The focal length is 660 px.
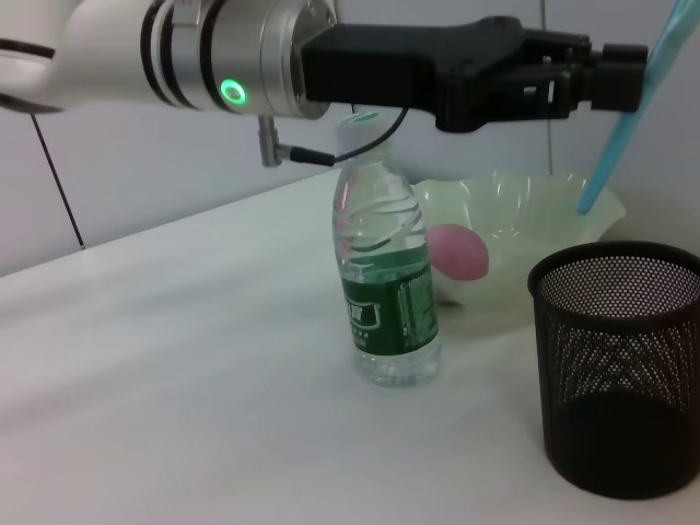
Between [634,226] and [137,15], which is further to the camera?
[634,226]

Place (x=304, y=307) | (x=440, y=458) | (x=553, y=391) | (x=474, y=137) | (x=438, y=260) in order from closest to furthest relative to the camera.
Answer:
(x=553, y=391), (x=440, y=458), (x=438, y=260), (x=304, y=307), (x=474, y=137)

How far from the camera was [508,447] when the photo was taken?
0.38 m

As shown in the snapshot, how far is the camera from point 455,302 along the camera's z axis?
539 millimetres

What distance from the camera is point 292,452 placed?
404mm

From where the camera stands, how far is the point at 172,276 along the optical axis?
69.3cm

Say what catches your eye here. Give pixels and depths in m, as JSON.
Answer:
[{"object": "pink peach", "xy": [458, 252], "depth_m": 0.507}, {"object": "pale green fruit plate", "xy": [531, 209], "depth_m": 0.623}]

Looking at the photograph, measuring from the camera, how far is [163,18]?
0.33 meters

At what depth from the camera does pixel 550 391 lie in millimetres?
331

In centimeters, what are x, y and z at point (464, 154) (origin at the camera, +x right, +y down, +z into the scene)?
(12.2, -12.4, 75.2)

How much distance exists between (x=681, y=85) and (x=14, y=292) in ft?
2.20

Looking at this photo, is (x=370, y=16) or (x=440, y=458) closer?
(x=440, y=458)

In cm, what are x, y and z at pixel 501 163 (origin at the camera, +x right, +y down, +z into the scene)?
(15.2, -10.6, 69.9)

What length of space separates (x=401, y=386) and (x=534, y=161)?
1.030 feet

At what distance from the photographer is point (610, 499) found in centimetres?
33.1

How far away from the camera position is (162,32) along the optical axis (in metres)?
0.33

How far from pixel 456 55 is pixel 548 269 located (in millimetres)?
121

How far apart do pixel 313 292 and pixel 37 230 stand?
1.317 feet
